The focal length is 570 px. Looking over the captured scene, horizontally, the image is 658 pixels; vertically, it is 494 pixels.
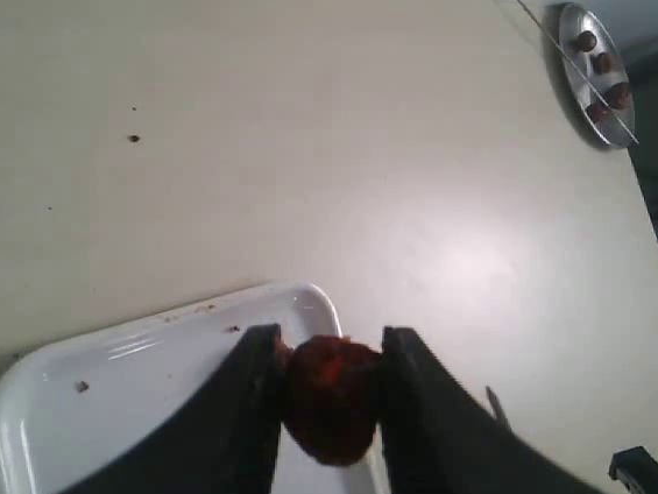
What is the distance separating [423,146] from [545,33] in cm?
33.4

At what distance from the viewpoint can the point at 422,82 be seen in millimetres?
501

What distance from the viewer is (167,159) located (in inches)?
12.48

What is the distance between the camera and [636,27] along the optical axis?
40.93 inches

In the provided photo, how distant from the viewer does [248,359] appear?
9.9 centimetres

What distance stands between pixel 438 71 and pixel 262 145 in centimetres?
23.4

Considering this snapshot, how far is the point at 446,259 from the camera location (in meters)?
0.472

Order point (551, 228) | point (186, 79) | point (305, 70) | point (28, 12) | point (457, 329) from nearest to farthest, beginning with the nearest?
point (28, 12) < point (186, 79) < point (305, 70) < point (457, 329) < point (551, 228)

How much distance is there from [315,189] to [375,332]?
0.107 metres

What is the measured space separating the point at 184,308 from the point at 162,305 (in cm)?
1.1

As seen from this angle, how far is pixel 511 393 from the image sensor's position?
0.493m

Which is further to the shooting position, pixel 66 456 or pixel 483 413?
pixel 66 456

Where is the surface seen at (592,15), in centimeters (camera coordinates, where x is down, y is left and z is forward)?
(-31.6, -35.9, 77.3)

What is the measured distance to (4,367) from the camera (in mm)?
246

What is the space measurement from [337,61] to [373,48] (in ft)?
0.163

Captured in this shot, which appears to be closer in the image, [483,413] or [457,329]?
[483,413]

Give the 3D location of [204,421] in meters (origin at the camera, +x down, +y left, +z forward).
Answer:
(0.024, 0.017, 0.081)

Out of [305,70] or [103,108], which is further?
[305,70]

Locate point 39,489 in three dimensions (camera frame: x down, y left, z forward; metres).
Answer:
(0.099, 0.119, 0.244)

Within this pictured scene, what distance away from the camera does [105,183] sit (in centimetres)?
29.0

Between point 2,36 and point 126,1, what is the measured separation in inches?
2.91

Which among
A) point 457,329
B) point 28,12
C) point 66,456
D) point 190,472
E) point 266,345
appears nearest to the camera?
point 190,472

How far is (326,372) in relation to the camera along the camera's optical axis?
11.1 cm
